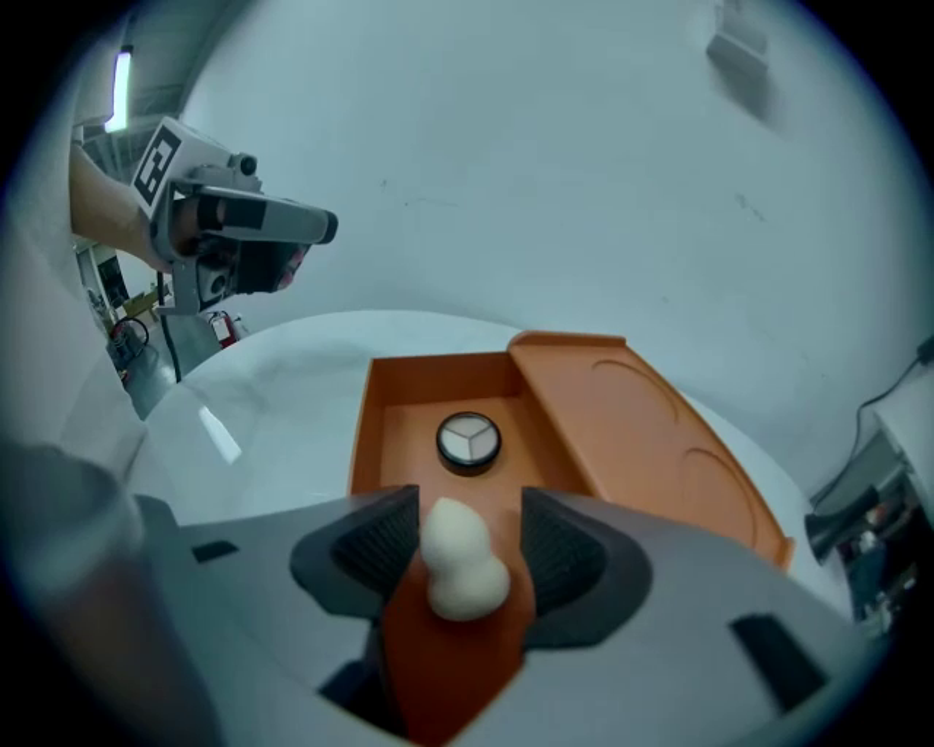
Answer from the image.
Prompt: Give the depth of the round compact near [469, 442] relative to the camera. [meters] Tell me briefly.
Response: The round compact near [469, 442] sits 0.160 meters from the camera.

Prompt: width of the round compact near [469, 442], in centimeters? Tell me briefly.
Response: Measured across, the round compact near [469, 442] comes to 4.6 centimeters.

